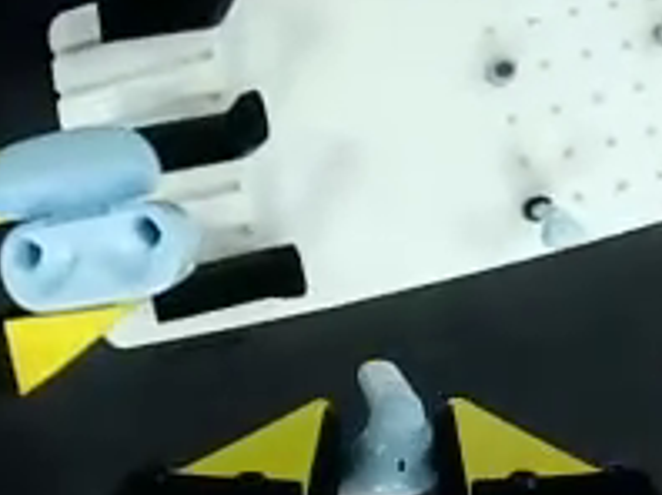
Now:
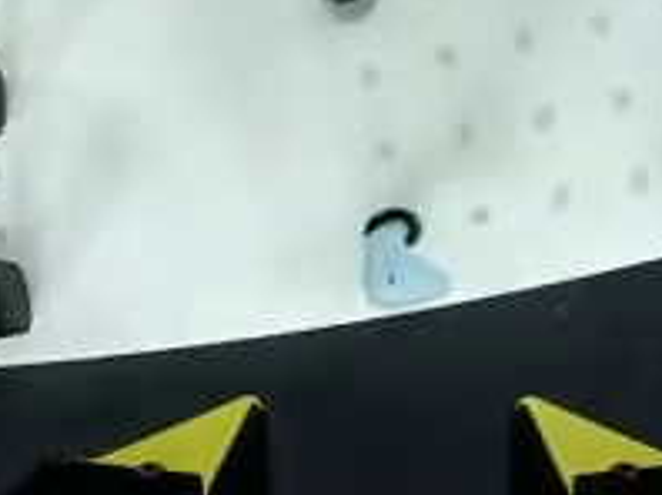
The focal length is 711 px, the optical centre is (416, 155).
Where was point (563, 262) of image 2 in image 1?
[624, 223]
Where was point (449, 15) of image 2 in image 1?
[556, 82]
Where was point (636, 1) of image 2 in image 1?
[658, 75]
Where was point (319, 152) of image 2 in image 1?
[485, 165]
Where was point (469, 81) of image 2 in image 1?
[569, 122]
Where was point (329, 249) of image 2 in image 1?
[495, 220]
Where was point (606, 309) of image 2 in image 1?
[646, 248]
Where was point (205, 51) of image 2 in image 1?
[405, 102]
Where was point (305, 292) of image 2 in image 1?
[482, 248]
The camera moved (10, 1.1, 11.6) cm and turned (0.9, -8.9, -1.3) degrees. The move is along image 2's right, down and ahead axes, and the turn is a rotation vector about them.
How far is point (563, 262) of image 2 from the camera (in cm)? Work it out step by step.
Same point in image 1: (624, 223)
Lens distortion: small
Without the rotation = (624, 223) rotated by (-0.9, 8.9, 1.3) degrees = (749, 245)
Parallax in x = 749 - 563 = 186 px
Pixels from centre = 749 - 416 = 333 px
Depth = (focal length × move right - pixels from centre × move ahead) / parallax = (711 × 10 - 333 × 11.6) / 186 = (7110 - 3862.8) / 186 = 3247.2 / 186 = 17.5 cm
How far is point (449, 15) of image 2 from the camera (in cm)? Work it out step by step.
Same point in image 1: (556, 82)
Lens distortion: small
Without the rotation = (556, 82) rotated by (-0.9, 8.9, 1.3) degrees = (677, 95)
Parallax in x = 677 - 449 = 228 px
Pixels from centre = 677 - 416 = 261 px
Depth = (focal length × move right - pixels from centre × move ahead) / parallax = (711 × 10 - 261 × 11.6) / 228 = (7110 - 3027.6) / 228 = 4082.4 / 228 = 17.9 cm
